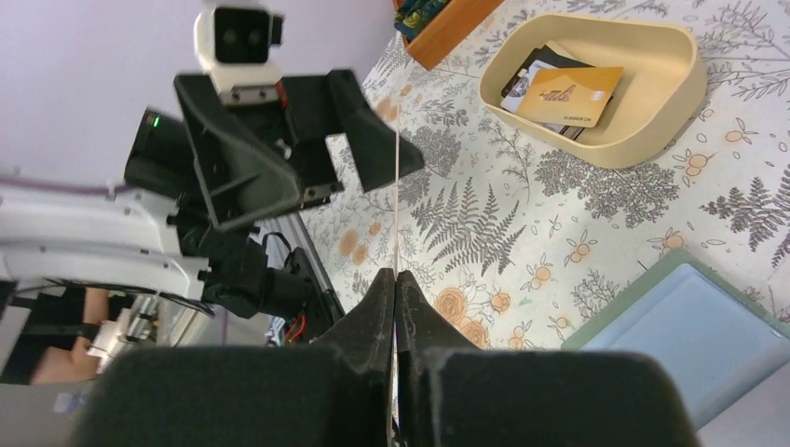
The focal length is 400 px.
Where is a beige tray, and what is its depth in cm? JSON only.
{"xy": [634, 112], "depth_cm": 31.5}
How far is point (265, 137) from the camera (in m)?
0.30
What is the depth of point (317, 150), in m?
0.32
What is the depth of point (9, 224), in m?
0.35
